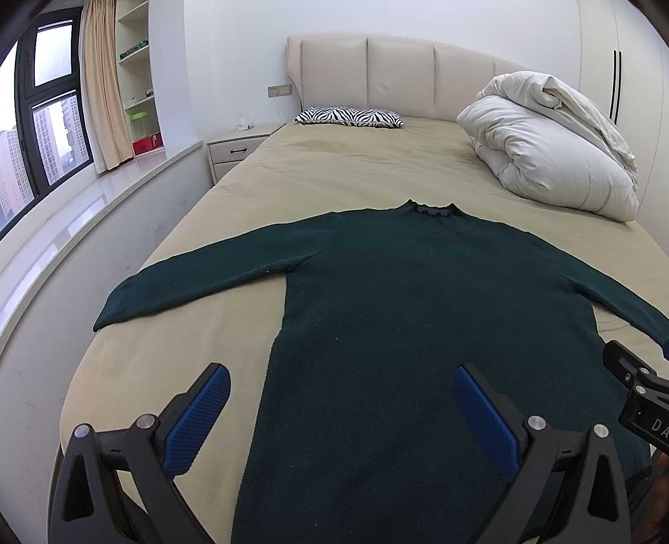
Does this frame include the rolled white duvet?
Yep.

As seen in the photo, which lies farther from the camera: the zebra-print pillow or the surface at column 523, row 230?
The zebra-print pillow.

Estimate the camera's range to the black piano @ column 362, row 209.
This image doesn't seem to have a black piano in it.

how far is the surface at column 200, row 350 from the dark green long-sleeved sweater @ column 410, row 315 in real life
Approx. 24.0 cm.

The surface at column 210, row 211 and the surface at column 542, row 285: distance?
Approx. 63.9 cm.

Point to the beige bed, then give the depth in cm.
column 340, row 174, 65.7 cm

